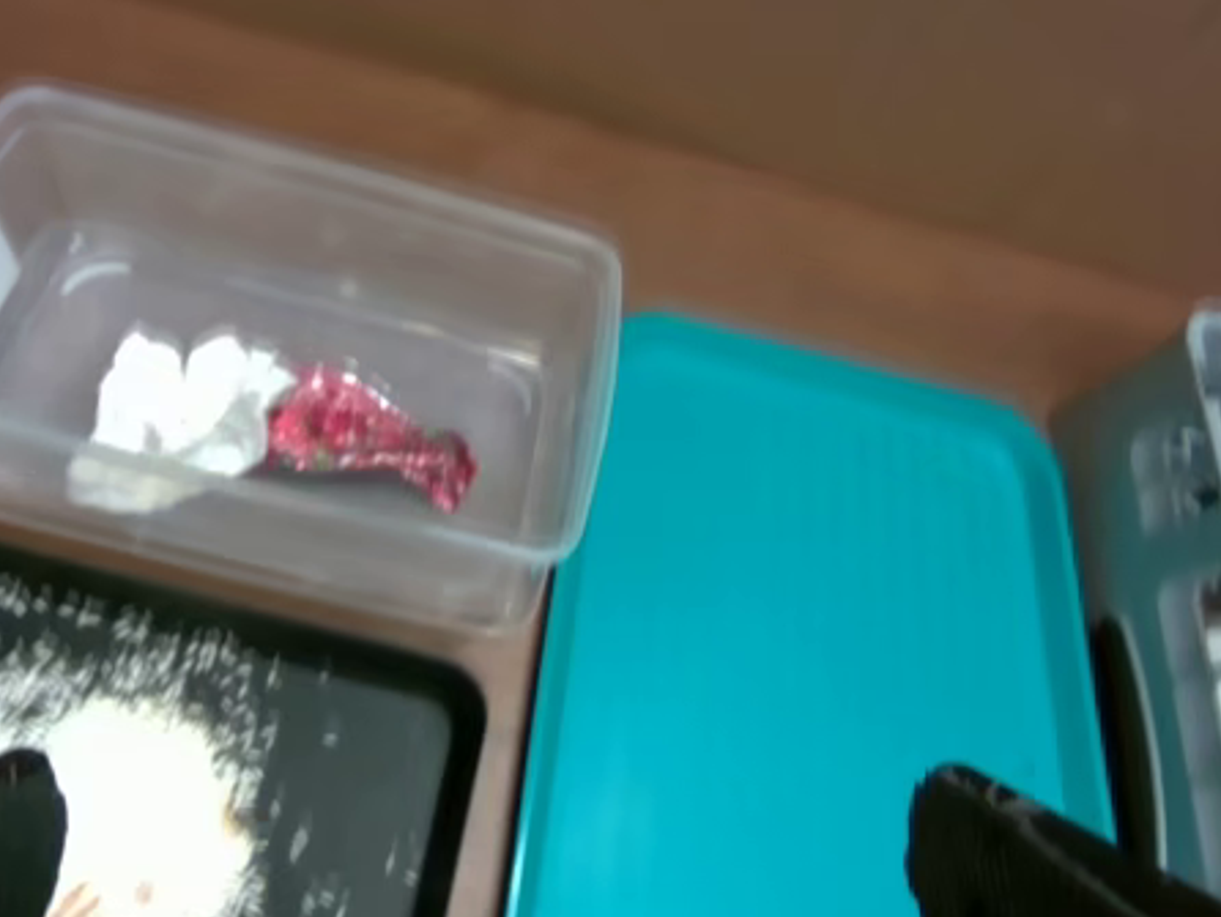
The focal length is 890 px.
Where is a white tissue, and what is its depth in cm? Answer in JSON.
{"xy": [187, 409], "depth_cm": 43.3}
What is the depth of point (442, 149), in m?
0.609
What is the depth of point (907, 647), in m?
0.491
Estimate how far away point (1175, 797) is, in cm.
42.9
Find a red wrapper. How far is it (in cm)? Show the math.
Position in the image: (338, 428)
Opposite edges: (274, 408), (475, 463)
Size in pixels = sqrt((475 - 274)^2 + (463 - 408)^2) = 208 px
True size ≈ 10.6 cm
Depth = focal length * true size / size in pixels = 890 * 10.6 / 208 = 45.4 cm
